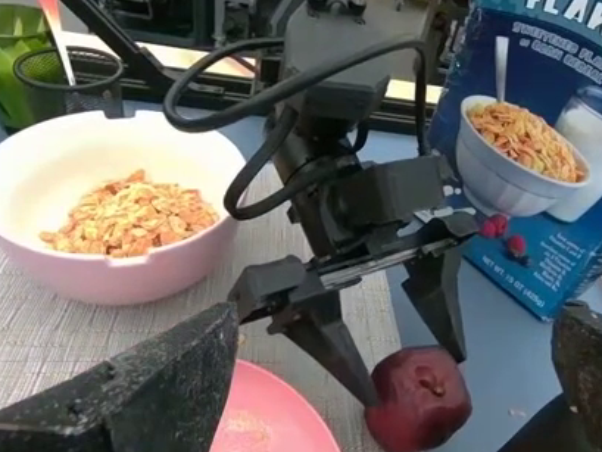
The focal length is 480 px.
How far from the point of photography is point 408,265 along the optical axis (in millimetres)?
354

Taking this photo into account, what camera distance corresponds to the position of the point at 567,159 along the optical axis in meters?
0.35

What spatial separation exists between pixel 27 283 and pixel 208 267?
14.7cm

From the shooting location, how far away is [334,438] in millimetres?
312

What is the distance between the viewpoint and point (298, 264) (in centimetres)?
28.0

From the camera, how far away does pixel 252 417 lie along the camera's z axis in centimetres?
30.7

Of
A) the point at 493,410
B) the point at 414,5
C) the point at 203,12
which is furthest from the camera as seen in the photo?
the point at 414,5

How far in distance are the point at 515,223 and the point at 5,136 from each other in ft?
1.72

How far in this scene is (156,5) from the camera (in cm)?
288.6

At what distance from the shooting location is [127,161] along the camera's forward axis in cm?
42.9

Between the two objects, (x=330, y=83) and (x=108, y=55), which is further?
(x=108, y=55)

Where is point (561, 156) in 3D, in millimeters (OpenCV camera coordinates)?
(205, -54, 356)

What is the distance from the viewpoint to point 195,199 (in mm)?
415

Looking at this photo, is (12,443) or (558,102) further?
(558,102)

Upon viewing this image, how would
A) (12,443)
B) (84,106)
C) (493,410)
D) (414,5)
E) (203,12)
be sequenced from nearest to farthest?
(12,443)
(493,410)
(84,106)
(203,12)
(414,5)

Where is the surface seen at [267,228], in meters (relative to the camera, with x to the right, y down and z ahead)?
(-0.031, 0.003, 0.466)

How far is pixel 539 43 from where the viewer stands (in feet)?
1.15

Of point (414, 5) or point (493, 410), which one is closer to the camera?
point (493, 410)

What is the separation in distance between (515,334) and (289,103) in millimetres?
281

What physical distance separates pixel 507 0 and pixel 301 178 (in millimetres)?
226

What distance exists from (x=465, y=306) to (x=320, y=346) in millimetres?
191

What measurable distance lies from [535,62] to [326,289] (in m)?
0.25

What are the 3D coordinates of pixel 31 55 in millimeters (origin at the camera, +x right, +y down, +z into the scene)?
(-255, -163, 480)
